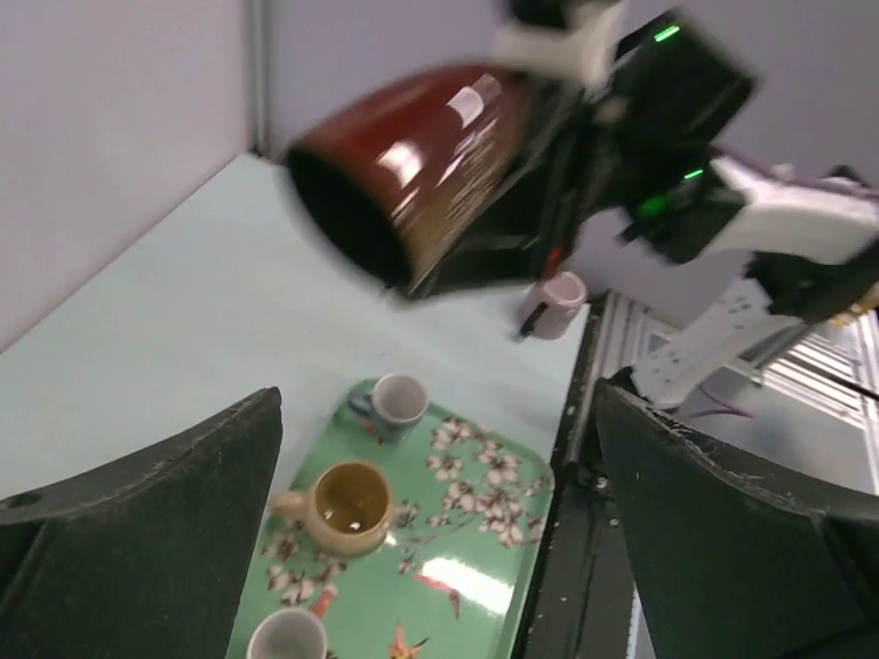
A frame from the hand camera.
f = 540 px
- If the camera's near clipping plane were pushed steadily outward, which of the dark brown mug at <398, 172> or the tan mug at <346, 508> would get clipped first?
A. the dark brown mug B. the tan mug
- A
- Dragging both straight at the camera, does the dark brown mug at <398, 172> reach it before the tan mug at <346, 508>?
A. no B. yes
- B
